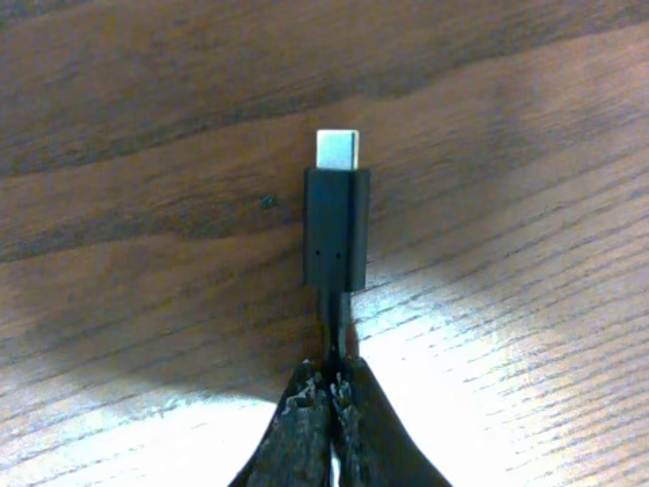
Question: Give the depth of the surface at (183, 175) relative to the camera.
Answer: 82 mm.

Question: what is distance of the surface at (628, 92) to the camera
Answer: 86 mm.

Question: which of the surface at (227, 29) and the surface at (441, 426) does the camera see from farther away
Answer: The surface at (441, 426).

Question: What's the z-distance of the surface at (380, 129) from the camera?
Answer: 83 mm.

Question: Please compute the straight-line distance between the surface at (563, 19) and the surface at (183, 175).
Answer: 76 mm.

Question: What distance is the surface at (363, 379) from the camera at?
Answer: 82 mm.

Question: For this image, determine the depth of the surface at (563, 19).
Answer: 81 mm.

